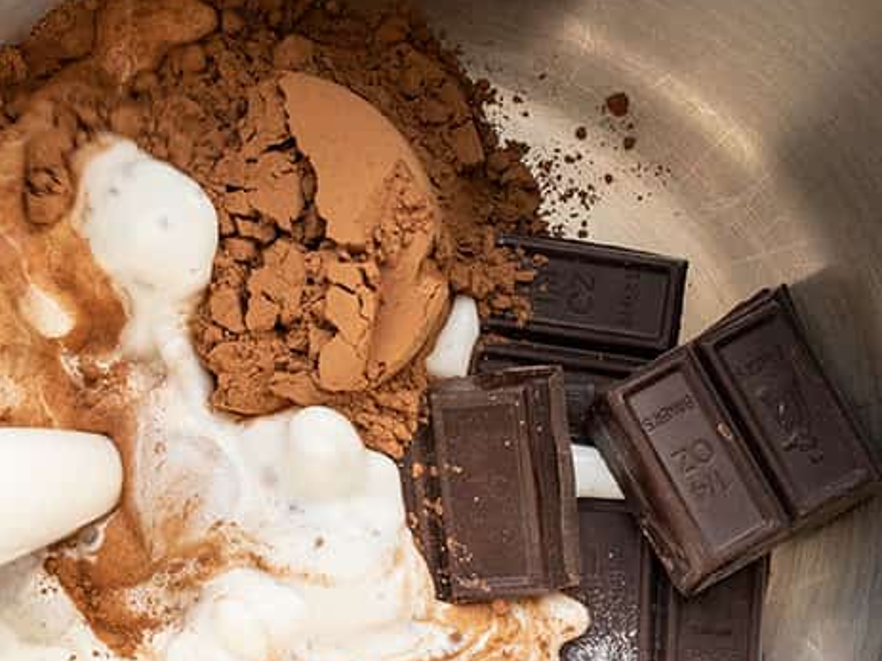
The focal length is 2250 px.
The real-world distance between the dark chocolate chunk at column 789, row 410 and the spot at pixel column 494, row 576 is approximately 0.047 m.
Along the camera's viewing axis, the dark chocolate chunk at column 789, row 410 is 0.313 m out.
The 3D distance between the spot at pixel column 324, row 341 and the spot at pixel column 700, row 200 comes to 0.065 m.
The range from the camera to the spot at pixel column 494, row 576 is 0.315 m.
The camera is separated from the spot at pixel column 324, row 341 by 0.306 m.
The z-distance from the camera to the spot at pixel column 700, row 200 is 0.333 m.
